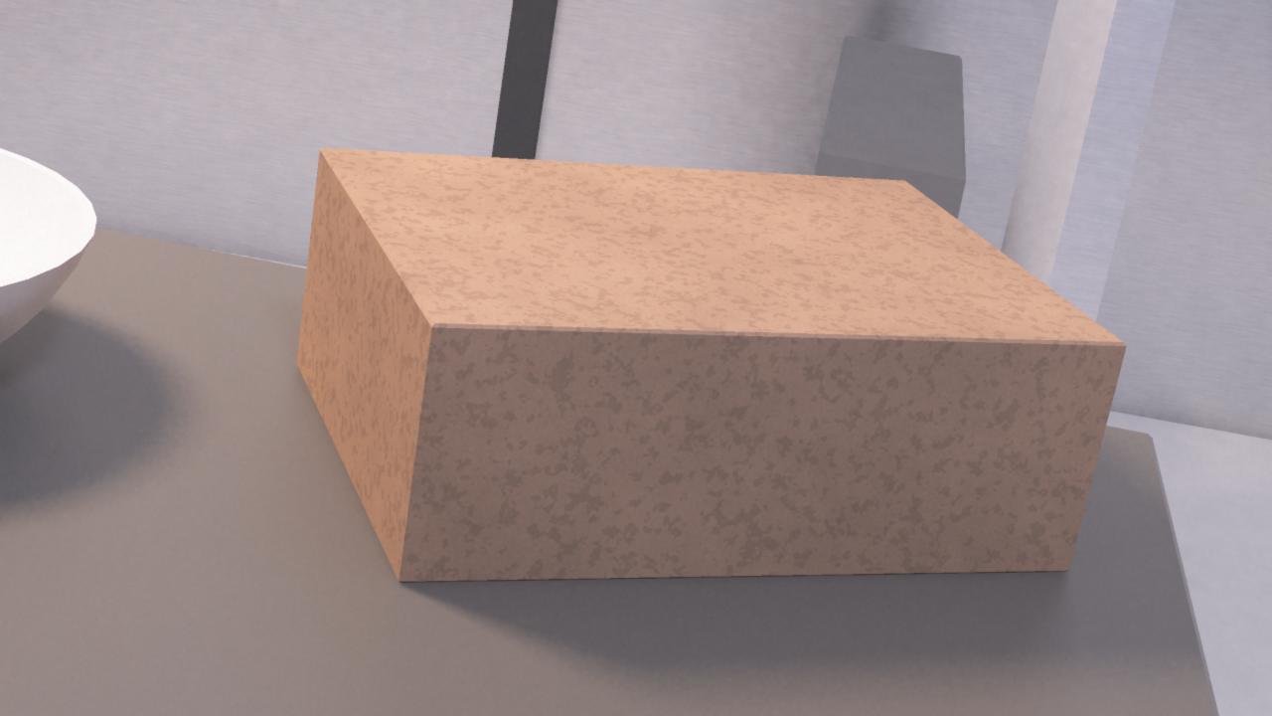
What's the depth of the box at (690, 374) in this frame (cm)?
The depth is 52.6 centimeters.

Where along the depth axis is the spot at pixel (14, 184), counting from the camera (cm)?
Close to 63.8 centimeters.

Which one is farther, camera-wise: the spot at pixel (494, 374) or the spot at pixel (648, 221)?
The spot at pixel (648, 221) is farther.

How far does the camera sit from the spot at pixel (377, 214) (cm)?
Approximately 56.8 centimeters.

Estimate how far from the lens the spot at pixel (1140, 680) is. (in cm)
Maybe 53.7 centimeters.

How far is the box at (690, 374) to the spot at pixel (736, 223) (cm)?
Around 9.6 centimeters, point to point.

